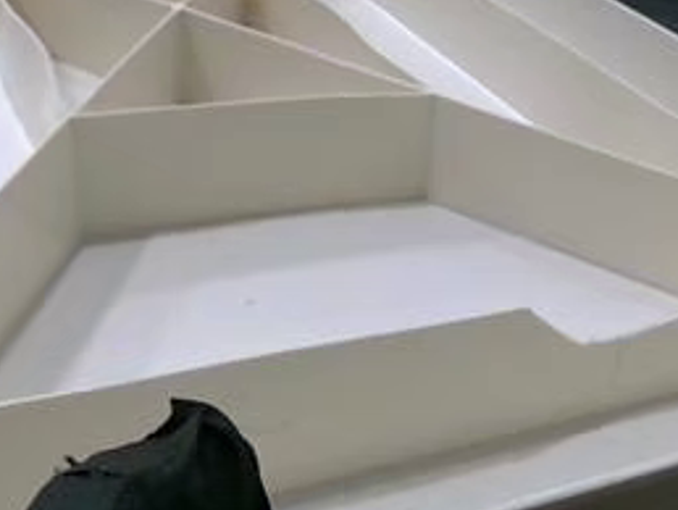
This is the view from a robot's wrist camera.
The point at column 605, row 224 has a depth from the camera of 29 centimeters.
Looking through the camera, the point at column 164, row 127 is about 29 centimeters away.
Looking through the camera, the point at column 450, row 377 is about 21 centimeters away.
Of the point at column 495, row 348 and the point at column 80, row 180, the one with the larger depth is the point at column 80, row 180.
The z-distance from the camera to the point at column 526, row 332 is 21 centimeters.
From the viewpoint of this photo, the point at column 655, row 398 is 24 centimeters away.
